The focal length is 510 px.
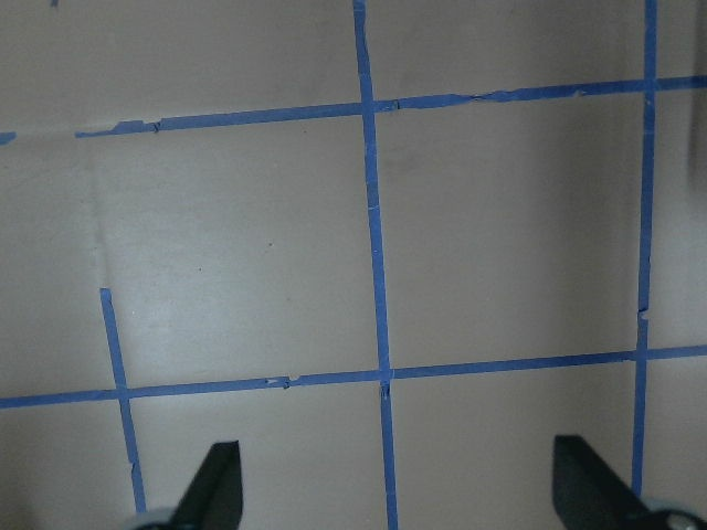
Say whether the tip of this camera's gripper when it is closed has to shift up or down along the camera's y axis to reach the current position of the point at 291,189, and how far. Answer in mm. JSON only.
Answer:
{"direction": "up", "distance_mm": 123}

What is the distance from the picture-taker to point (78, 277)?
1.505ft

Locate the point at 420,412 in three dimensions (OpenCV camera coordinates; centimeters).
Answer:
(6.1, 13.9, 48.6)

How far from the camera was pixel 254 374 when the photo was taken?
478 mm

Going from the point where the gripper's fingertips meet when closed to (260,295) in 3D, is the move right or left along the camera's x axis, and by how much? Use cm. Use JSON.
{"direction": "left", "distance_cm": 9.8}

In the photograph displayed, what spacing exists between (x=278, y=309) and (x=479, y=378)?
197 millimetres

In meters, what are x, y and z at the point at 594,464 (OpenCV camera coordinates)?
(0.059, 0.049, 0.126)

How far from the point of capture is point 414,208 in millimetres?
449

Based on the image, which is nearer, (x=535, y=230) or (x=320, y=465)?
(x=535, y=230)

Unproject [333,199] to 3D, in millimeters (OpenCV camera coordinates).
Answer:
(-20, -57, 447)

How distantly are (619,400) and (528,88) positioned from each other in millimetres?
299

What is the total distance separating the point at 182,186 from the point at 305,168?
0.107 m

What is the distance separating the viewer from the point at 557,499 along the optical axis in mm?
143

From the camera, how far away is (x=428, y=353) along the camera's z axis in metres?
0.474

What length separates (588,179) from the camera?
444 millimetres

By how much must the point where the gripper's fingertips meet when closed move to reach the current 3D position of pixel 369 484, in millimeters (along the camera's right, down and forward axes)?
(2, 156, 340)

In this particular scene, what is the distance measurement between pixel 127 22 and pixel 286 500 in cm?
45.4

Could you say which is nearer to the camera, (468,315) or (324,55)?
(324,55)

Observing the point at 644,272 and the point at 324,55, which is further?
the point at 644,272

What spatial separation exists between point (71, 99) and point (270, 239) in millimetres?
202

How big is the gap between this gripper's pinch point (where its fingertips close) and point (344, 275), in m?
0.305

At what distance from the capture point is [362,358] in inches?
18.71

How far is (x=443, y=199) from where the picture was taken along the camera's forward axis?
447mm

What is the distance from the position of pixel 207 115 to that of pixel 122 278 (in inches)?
6.45

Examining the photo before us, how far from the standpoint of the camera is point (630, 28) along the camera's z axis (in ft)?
1.381
